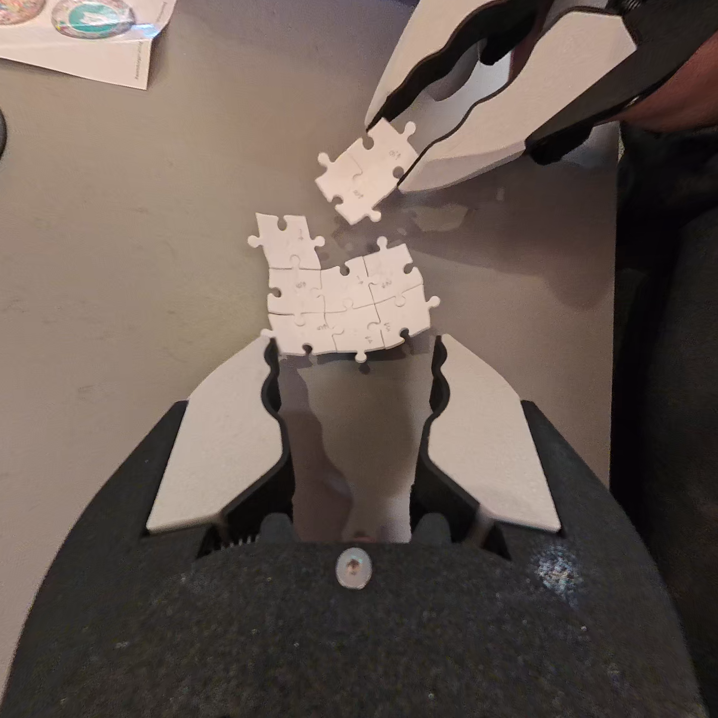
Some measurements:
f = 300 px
> Which is the far one, point 294,126 or the strip near 365,171?
(A) point 294,126 (B) the strip near 365,171
A
> closer to camera: point 515,359 or point 435,114?
(A) point 515,359 (B) point 435,114
A
> is the camera less than 25 centimeters away from point 7,671
(A) Yes (B) No
A
> please estimate depth for point 244,306
(A) 11.1 centimeters (B) 16.2 centimeters
B
> Which is closest to the camera between point 426,25 and point 658,112?
(A) point 426,25 (B) point 658,112
A
> Determine the distance from the strip near 365,171 to point 515,359.
(A) 7.5 centimeters (B) 13.2 centimeters
B
> What is the distance between point 244,306 and point 435,114, measured point to point?
(A) 10.5 centimeters (B) 18.6 centimeters
B
